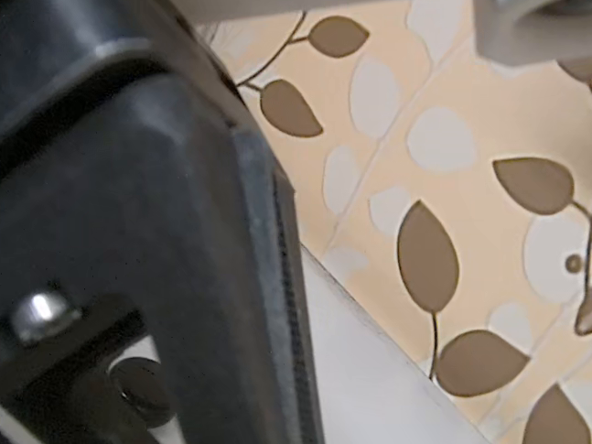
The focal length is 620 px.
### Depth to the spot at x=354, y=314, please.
Approximately 68 centimeters.

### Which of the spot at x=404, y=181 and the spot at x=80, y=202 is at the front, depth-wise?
The spot at x=80, y=202.

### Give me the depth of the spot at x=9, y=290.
Approximately 7 centimeters.

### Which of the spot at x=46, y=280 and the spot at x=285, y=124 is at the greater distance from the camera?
The spot at x=285, y=124.

